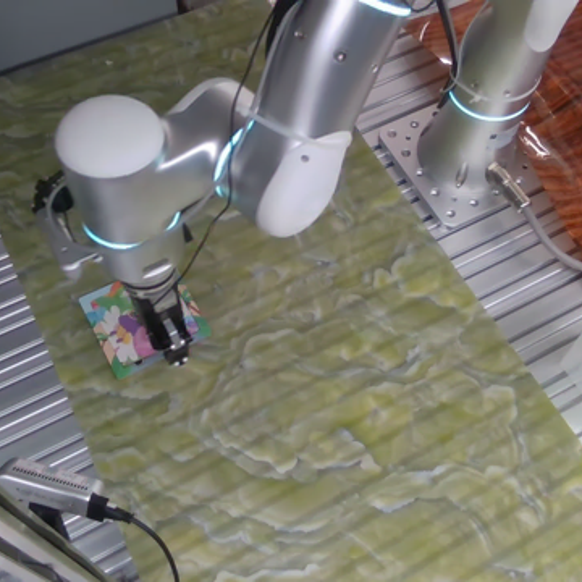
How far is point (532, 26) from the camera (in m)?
0.92
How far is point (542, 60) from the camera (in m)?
1.00
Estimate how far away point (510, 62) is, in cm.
98.7
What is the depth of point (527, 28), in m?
0.93
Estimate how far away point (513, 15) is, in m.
0.92
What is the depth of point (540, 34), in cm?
93.7
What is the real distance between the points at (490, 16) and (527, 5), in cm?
7.3
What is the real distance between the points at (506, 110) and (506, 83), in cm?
5.7
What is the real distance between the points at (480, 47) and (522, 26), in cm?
7.7
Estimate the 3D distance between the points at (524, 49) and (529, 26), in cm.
4.4
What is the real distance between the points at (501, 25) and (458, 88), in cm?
14.0
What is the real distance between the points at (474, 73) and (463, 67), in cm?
2.4
